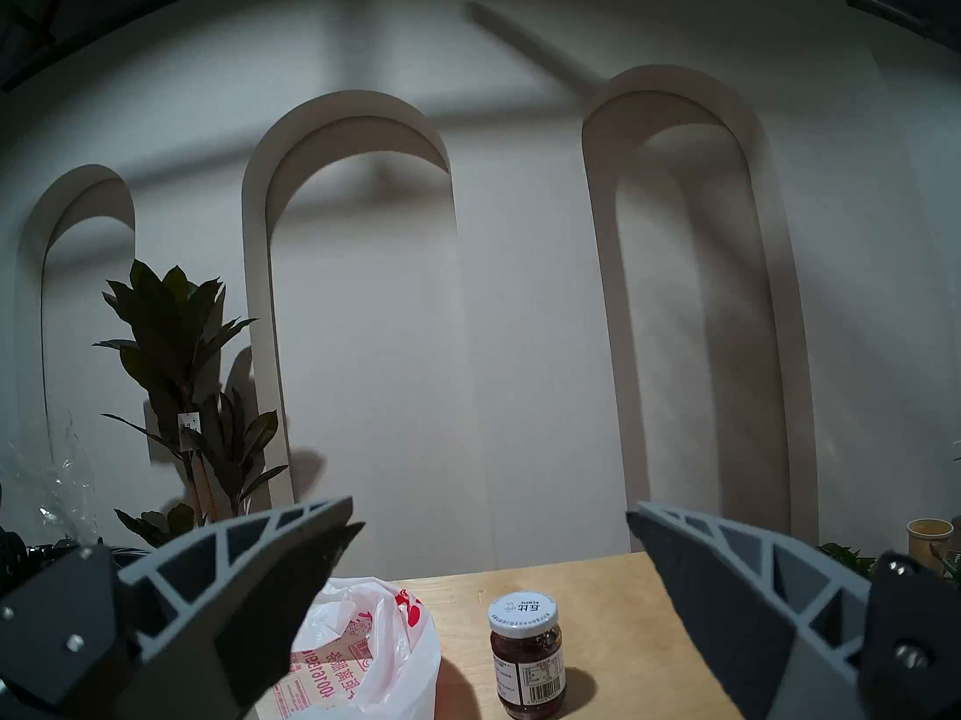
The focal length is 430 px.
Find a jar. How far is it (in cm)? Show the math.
Position in the image: (525, 660)
Endpoints: (493, 662), (563, 652)
Size in the image = √((563 − 493)² + (662 − 652)²) = 71 px
Real size ≈ 5.5 cm
Distance = focal length × real size ÷ size in the image = 430 × 5.5 ÷ 71 = 33.3 cm
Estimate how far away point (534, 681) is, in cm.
30.7
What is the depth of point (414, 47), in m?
1.522
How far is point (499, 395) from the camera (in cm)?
151.5
